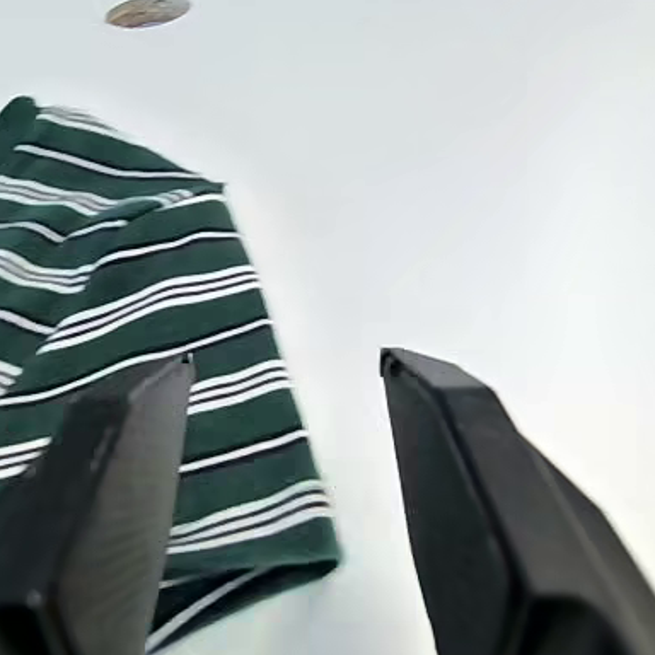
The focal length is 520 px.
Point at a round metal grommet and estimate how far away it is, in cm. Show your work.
Position in the image: (147, 12)
Edges: (108, 11), (186, 11)
Apparent size = 186 - 108 = 78 px
Real size ~ 5.2 cm
Depth = focal length * real size / apparent size = 520 * 5.2 / 78 = 34.7 cm
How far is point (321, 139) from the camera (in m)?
0.237
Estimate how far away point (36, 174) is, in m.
0.229
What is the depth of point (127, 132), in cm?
24.9
